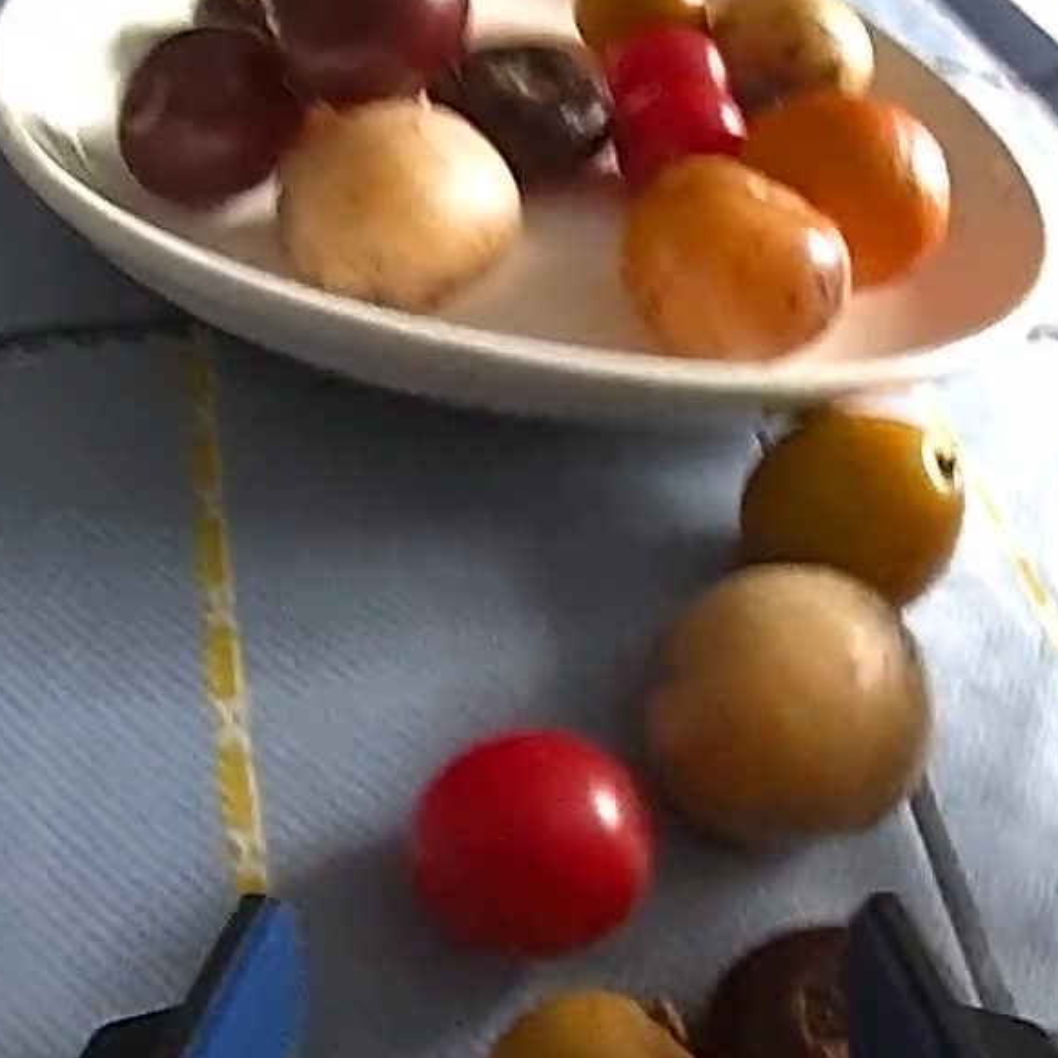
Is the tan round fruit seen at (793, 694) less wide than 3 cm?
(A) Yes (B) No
B
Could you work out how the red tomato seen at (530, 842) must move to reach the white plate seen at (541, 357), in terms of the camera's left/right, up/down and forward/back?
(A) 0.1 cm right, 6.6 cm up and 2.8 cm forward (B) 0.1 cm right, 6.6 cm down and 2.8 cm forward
A
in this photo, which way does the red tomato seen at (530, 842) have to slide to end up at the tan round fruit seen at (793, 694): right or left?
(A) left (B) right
B
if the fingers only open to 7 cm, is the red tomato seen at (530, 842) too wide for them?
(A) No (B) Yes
A
